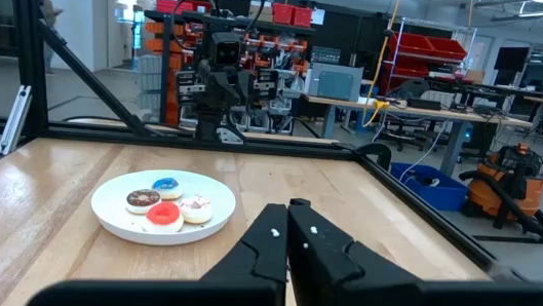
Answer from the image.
Identify the one closer to the camera: the surface at (x=283, y=115) or the surface at (x=171, y=192). Use a full sentence.
Of the surface at (x=283, y=115) and the surface at (x=171, y=192), the lower depth value goes to the surface at (x=171, y=192).
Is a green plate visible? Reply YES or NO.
NO
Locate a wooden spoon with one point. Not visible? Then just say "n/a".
n/a
Who is nearer to the camera, the surface at (x=137, y=206) or the surface at (x=304, y=241)? Use a full sentence.
Of the surface at (x=137, y=206) and the surface at (x=304, y=241), the one in front from the camera's view is the surface at (x=304, y=241).
Point to the white plate, then give the depth in m. Not visible? Then just say "n/a".
(x=118, y=220), 0.41 m
